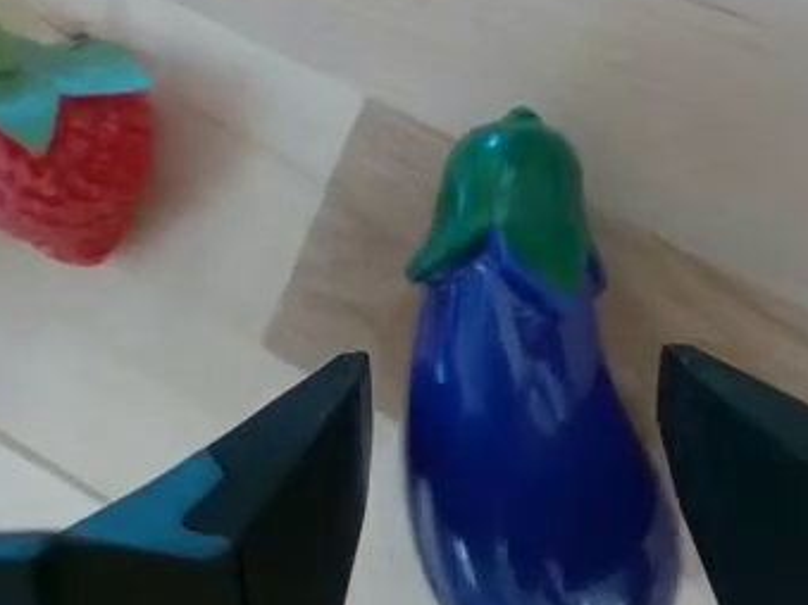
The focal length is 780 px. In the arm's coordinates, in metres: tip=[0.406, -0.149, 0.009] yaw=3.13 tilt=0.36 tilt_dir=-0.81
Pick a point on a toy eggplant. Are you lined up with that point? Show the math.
Toy eggplant: pixel (539, 513)
Spot straight below the gripper: (510, 383)
Offset right in the image ≈ 0.005 m
Offset up in the image ≈ -0.014 m
Image right, in the arm's axes = (cos(yaw), sin(yaw)) = (cos(3.13), sin(3.13)) = (-1.000, 0.012)
Image up, in the arm's axes = (-sin(yaw), cos(yaw)) = (-0.012, -1.000)
Move = offset right · image right + offset up · image up = 0.005 · (-1.000, 0.012) + (-0.014) · (-0.012, -1.000) = (-0.005, 0.014) m
New position = tip + move = (0.406, -0.149) + (-0.005, 0.014) = (0.401, -0.135) m
Length of the move = √((-0.005)² + 0.014²) = 0.015 m
Lined up (within 0.02 m)? 0.015 < 0.02, so yes
